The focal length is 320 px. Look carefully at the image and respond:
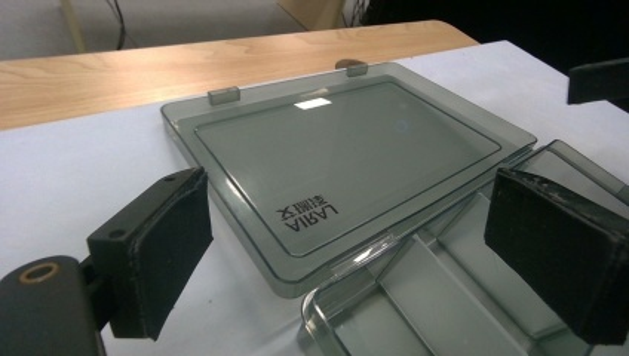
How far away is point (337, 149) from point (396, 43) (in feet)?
0.825

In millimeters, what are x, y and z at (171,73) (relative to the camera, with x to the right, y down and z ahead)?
(-117, -85, 261)

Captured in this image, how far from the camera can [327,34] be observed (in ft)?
1.217

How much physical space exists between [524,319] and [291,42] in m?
0.309

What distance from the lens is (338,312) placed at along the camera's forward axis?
5.48 inches

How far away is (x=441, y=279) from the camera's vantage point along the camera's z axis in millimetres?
117

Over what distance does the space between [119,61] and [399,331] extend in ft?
0.906

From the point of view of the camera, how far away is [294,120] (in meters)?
0.220

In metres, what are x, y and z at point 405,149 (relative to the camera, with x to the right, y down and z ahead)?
(0.062, -0.020, 0.220)

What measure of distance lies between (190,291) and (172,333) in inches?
0.65

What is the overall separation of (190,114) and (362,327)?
0.512ft

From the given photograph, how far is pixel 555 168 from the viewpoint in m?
0.196

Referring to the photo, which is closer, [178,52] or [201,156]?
[201,156]

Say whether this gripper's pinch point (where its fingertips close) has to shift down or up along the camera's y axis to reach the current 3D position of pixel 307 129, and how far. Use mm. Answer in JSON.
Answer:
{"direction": "up", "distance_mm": 34}

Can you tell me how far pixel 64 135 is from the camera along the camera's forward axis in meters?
0.170

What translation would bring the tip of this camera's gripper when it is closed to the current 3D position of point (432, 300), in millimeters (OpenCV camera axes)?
(36, 45, 12)

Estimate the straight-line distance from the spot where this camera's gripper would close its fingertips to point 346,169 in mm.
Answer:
85

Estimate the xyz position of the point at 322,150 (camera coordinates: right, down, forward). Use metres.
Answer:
(0.005, -0.018, 0.206)

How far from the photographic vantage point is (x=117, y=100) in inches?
8.96

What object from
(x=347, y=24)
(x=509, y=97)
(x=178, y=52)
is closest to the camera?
(x=178, y=52)

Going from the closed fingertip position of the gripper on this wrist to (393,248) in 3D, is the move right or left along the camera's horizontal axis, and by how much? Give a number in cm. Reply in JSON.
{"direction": "right", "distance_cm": 2.0}

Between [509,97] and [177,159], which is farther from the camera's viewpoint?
[509,97]

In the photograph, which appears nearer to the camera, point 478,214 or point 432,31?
point 478,214

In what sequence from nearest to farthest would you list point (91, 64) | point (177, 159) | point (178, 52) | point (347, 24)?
point (177, 159) → point (91, 64) → point (178, 52) → point (347, 24)

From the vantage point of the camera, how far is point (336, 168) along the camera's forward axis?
0.641 ft

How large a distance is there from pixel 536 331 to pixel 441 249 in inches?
2.09

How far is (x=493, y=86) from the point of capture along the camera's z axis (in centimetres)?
32.6
